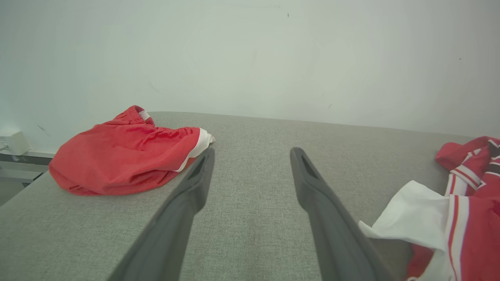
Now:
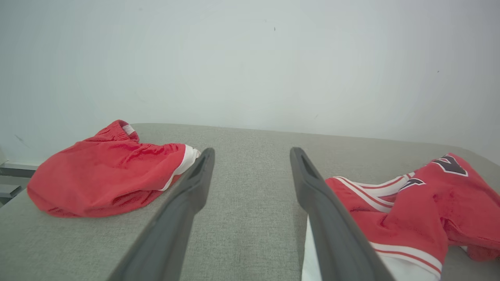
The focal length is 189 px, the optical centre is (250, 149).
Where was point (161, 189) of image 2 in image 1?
[176, 170]
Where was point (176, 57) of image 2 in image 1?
[189, 46]
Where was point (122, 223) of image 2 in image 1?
[140, 202]
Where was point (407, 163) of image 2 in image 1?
[423, 151]
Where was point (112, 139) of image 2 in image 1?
[129, 123]
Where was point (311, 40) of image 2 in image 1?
[326, 26]
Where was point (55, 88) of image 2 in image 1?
[72, 78]
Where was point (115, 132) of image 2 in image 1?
[132, 116]
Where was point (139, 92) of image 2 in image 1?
[153, 82]
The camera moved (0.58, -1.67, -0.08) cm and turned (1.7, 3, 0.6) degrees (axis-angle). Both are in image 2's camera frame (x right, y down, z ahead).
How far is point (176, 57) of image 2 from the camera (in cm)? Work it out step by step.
Match in image 1: (189, 46)
Lens distortion: small
Corrected for the turn = (189, 46) rotated by (-1.7, -3, -0.6) degrees = (178, 52)
Disparity in y = 52 - 57 = -5 px, too small to triangulate
Estimated depth ≈ 55.7 cm
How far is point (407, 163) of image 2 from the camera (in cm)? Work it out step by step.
Match in image 1: (423, 151)
Lens distortion: too large to triangulate
Estimated depth ≈ 39.9 cm
